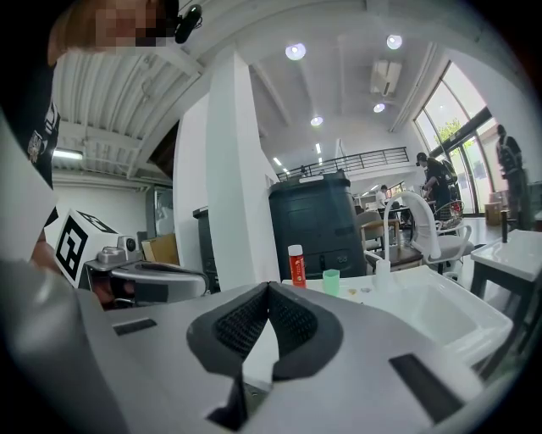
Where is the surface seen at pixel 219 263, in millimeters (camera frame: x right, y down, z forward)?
(-225, 197, 526)

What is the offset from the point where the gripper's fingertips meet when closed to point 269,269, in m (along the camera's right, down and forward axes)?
(0.002, 0.181, 0.462)

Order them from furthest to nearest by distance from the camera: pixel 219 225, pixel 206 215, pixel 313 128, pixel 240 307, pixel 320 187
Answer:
pixel 313 128
pixel 206 215
pixel 320 187
pixel 219 225
pixel 240 307

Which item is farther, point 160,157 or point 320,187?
point 160,157

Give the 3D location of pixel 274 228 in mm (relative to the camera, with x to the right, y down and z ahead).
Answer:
(23, 57, 734)

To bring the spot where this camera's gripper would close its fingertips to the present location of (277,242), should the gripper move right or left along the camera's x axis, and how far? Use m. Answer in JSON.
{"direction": "right", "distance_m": 0.044}

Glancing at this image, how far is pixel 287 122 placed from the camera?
4.548 m

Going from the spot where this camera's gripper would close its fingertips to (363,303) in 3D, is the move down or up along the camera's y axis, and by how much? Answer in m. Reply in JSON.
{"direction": "down", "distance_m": 0.241}

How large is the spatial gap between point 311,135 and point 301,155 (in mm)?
1151

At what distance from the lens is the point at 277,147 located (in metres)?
5.675

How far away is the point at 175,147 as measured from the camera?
45.24 inches

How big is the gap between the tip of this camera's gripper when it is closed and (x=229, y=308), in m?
0.049

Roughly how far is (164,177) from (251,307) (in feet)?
11.050

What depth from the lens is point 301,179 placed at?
643mm

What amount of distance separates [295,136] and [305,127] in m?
0.617

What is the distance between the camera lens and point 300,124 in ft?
15.165

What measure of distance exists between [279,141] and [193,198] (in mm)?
5468

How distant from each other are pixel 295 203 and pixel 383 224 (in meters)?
0.920

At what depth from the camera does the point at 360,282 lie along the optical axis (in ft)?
1.460

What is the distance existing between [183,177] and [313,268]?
142.2 centimetres

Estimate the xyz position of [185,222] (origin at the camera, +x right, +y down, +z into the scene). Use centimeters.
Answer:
(-82.5, 3.9, 111.3)

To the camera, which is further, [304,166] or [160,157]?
[304,166]

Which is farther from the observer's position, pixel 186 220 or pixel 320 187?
pixel 186 220

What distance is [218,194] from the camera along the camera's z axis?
521 mm

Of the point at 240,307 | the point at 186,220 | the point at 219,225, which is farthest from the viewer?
the point at 186,220

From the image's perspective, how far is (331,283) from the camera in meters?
0.425

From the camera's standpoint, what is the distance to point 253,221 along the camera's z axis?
1.672 feet
